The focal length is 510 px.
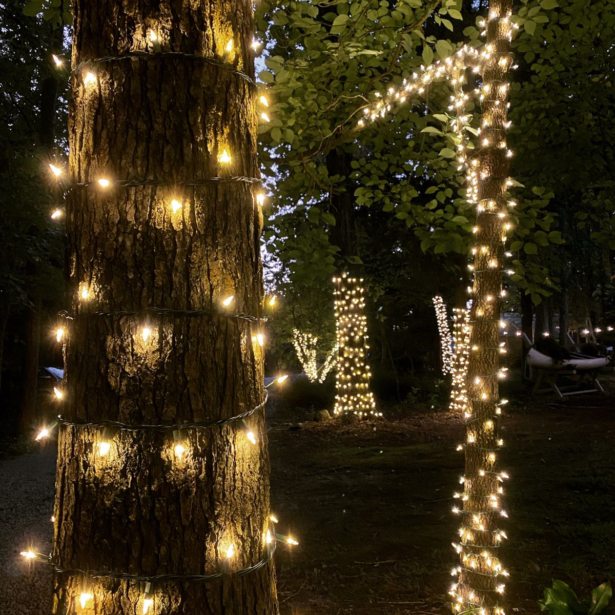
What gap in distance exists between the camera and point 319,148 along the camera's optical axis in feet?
14.9

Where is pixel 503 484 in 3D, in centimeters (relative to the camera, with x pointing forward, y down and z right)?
(612, 213, 236)

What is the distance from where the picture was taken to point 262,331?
1.75m

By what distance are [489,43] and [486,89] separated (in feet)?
0.85

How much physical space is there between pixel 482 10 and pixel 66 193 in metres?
11.3

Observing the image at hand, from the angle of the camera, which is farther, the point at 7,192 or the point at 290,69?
the point at 7,192

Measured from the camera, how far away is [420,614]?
10.8 ft

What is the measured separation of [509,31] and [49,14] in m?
2.96

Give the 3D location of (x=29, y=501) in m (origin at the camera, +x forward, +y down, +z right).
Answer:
(6.84, 2.61, -3.74)

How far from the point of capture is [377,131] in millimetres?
5387

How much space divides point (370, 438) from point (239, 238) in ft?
28.0

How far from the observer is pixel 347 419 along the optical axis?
35.7 ft

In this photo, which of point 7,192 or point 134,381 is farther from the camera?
point 7,192

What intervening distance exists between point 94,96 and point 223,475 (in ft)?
4.06

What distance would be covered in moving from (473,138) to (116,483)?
4.93 m

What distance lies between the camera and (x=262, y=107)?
117 inches

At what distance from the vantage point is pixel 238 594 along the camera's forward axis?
1516 mm

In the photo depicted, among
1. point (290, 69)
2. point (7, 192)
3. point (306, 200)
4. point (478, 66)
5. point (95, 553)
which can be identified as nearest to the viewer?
point (95, 553)

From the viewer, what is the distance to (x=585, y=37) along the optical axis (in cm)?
532

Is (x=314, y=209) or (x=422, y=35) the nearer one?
(x=422, y=35)

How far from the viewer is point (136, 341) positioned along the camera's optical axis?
4.90ft

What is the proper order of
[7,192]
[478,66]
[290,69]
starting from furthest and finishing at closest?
1. [7,192]
2. [290,69]
3. [478,66]

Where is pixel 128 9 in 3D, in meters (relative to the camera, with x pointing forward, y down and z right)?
(1.58, -0.92, -0.56)
